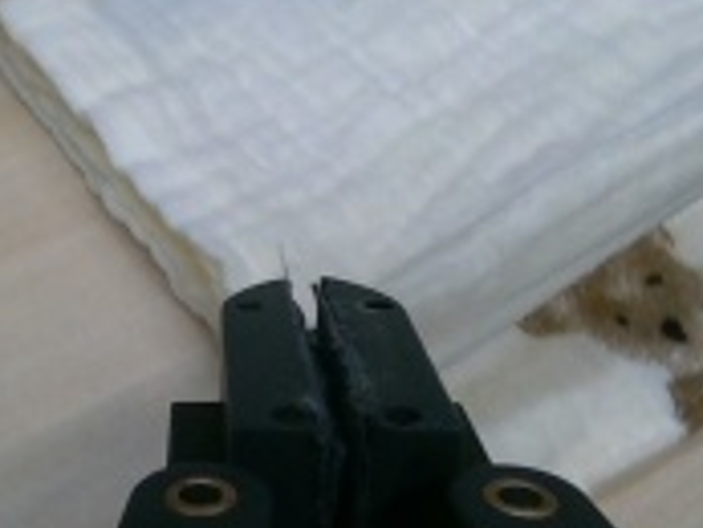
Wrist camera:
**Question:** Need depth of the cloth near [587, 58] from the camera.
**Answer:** 19.4 cm

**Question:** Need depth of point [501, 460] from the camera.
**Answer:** 13.0 cm

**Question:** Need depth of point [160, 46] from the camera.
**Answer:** 17.8 cm

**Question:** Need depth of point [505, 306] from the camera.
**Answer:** 15.2 cm

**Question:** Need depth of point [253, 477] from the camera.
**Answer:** 7.8 cm

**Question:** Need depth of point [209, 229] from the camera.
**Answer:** 15.1 cm

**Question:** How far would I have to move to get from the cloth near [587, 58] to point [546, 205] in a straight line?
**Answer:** 4.5 cm

